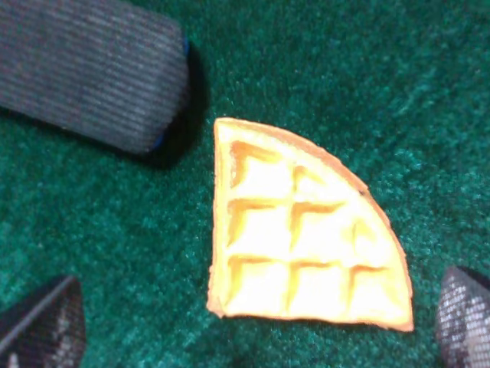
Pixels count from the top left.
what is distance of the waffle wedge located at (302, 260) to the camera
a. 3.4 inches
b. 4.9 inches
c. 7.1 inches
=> c
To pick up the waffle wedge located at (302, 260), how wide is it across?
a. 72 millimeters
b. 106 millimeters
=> a
